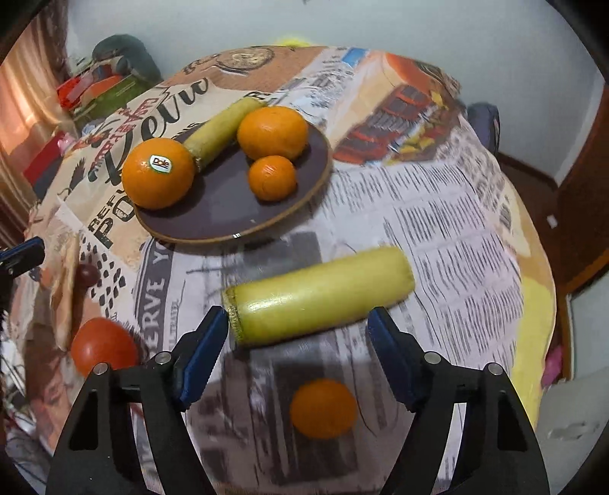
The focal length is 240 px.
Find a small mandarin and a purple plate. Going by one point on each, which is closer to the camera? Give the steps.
Small mandarin: pixel (271, 176), depth ≈ 16.5 cm
Purple plate: pixel (220, 208), depth ≈ 18.7 cm
Depths: 16.5 < 18.7
Closer: small mandarin
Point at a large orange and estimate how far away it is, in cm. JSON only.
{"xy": [159, 169], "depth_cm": 15.0}
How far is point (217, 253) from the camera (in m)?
0.17
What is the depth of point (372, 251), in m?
0.14
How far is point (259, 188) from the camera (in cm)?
16.9
